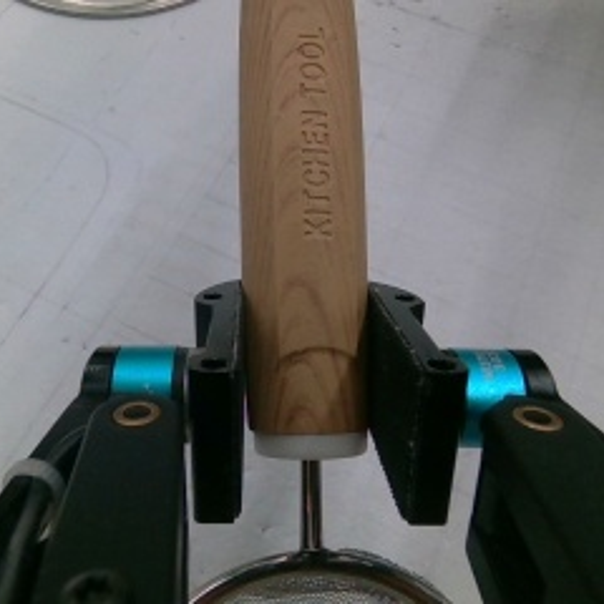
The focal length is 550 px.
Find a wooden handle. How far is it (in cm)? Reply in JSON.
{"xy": [300, 114], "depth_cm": 9.2}
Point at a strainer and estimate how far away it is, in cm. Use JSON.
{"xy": [315, 575], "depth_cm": 8.4}
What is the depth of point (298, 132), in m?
0.092
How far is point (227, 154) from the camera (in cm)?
21.8
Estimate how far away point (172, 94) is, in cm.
23.0
